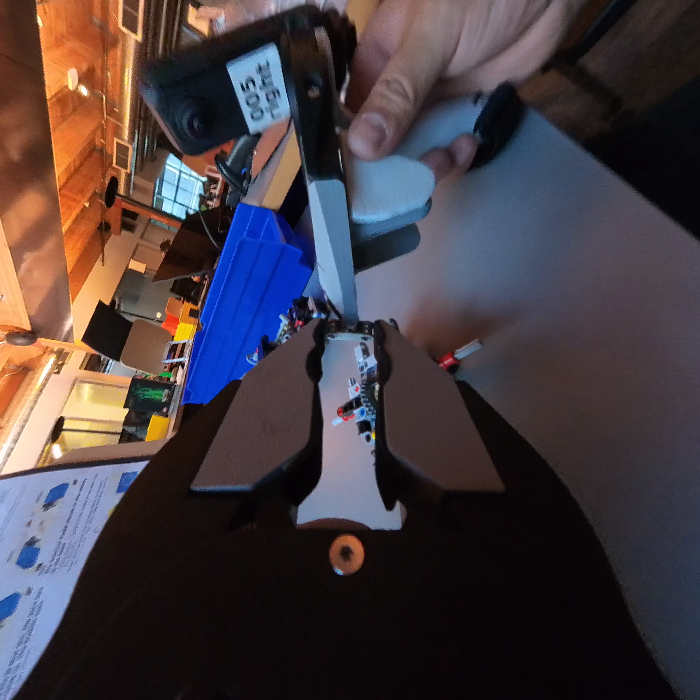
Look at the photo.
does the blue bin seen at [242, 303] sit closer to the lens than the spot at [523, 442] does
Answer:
No
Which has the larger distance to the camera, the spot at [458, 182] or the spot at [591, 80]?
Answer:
Probably the spot at [591, 80].
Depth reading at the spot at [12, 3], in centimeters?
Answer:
It's roughly 250.8 cm from the lens.
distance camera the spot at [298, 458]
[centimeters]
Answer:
Estimated at 7.0 cm.
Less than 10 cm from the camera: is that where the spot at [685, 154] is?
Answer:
No
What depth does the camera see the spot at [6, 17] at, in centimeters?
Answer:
Roughly 253.8 cm.
